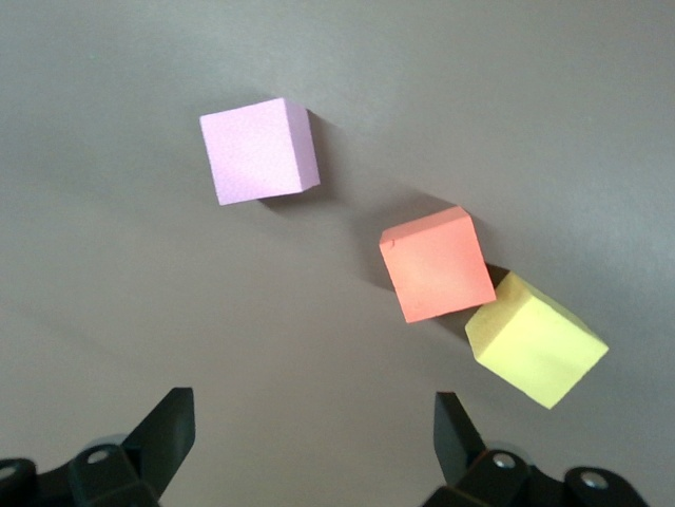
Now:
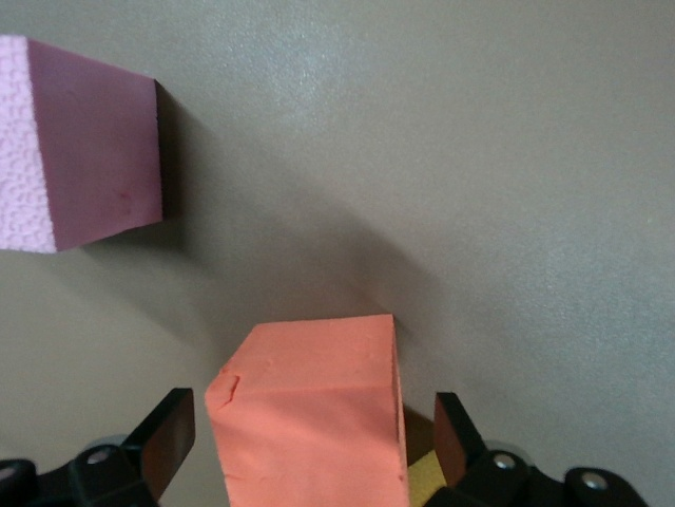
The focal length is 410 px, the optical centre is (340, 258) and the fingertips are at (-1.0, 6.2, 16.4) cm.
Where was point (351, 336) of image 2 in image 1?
[440, 217]
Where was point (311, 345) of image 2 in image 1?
[420, 224]
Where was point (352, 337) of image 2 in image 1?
[441, 217]
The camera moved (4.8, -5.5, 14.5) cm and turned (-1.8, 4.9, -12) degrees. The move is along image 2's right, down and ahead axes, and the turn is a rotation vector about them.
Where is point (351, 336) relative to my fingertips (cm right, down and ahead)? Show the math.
In image 1: (440, 217)
Lens distortion: small
Corrected for the turn = (440, 217) rotated by (1.8, -4.9, 12) degrees = (412, 223)
Parallax in y = 223 − 336 = -113 px
Pixels from centre = 223 − 258 = -35 px
Depth = (focal length × move down − pixels from centre × move ahead) / parallax = (410 × (-5.5) − (-35) × 14.5) / (-113) = (-2255 − (-507.5)) / (-113) = -1747.5 / (-113) = 15.5 cm
Right of the camera = (x − centre x) × depth / focal length = (351 − 340) × 15.5 / 410 = 0.4 cm
Down from the camera = (y − centre y) × depth / focal length = (336 − 258) × 15.5 / 410 = 2.9 cm
Offset = (right, down, depth) − fingertips = (0.4, 2.9, 15.5) − (-1.0, 6.2, 16.4) = (1.4, -3.3, -0.9) cm
Between the fingers? no
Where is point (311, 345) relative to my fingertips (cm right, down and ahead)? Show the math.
In image 1: (420, 224)
Lens distortion: small
Corrected for the turn = (420, 224) rotated by (1.8, -4.9, 12) degrees = (391, 225)
Parallax in y = 225 − 345 = -120 px
Pixels from centre = 225 − 258 = -33 px
Depth = (focal length × move down − pixels from centre × move ahead) / parallax = (410 × (-5.5) − (-33) × 14.5) / (-120) = (-2255 − (-478.5)) / (-120) = -1776.5 / (-120) = 14.8 cm
Right of the camera = (x − centre x) × depth / focal length = (311 − 340) × 14.8 / 410 = -1.0 cm
Down from the camera = (y − centre y) × depth / focal length = (345 − 258) × 14.8 / 410 = 3.1 cm
Offset = (right, down, depth) − fingertips = (-1.0, 3.1, 14.8) − (-1.0, 6.2, 16.4) = (0.0, -3.1, -1.6) cm
Between the fingers? no
